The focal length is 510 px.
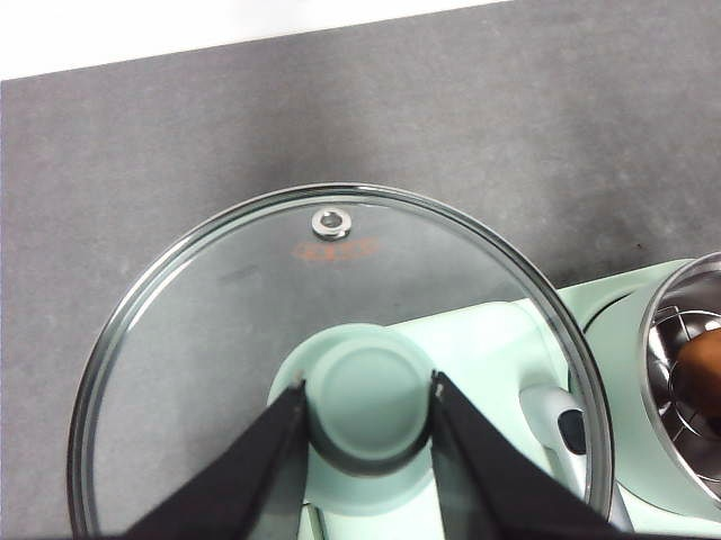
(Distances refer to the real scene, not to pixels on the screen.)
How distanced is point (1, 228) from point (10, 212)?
16mm

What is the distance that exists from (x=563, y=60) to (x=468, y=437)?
20.66 inches

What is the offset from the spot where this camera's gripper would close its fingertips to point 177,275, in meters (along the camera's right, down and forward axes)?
(-0.062, -0.028, 0.040)

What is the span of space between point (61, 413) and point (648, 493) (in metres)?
0.405

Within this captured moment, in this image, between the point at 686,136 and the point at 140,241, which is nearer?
the point at 140,241

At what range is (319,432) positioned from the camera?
0.360ft

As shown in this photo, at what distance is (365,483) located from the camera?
121 mm

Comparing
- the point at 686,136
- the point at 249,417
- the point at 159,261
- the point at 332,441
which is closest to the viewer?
the point at 332,441

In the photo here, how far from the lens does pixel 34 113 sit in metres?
0.454

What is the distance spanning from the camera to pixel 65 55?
1.500 feet

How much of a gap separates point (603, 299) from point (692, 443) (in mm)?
108

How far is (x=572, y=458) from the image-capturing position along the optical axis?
273 millimetres

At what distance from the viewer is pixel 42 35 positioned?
428 millimetres

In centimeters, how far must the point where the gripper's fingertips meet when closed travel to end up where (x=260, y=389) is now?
26.6

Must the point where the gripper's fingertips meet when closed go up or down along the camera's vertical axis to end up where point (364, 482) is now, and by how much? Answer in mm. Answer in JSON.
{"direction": "down", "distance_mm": 20}

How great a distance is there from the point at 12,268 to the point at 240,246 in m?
0.336

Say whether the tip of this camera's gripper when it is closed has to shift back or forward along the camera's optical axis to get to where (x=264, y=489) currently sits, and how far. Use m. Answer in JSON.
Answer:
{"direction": "back", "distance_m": 0.040}

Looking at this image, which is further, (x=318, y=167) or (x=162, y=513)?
(x=318, y=167)

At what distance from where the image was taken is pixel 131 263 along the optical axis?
0.417 meters

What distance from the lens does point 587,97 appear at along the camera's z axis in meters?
0.507

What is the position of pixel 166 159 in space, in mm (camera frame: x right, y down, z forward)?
(-177, -98, 450)

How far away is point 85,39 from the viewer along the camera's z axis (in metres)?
0.445

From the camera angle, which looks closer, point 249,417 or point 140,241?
point 249,417

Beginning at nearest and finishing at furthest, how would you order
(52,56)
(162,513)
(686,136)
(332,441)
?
(162,513), (332,441), (52,56), (686,136)

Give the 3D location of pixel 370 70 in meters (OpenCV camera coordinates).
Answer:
(0.001, -0.195, 0.498)

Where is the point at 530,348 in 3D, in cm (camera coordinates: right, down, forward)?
(10.4, 5.0, 33.1)

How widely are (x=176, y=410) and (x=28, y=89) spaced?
325 millimetres
